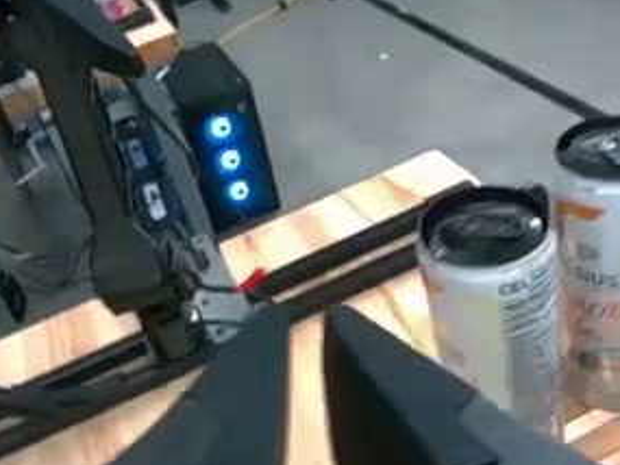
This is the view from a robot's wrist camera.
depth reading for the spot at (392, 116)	2.76 m
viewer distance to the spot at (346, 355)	0.09 m
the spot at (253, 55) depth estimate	3.57 m
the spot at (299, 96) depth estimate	3.07 m
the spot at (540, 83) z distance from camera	2.71 m
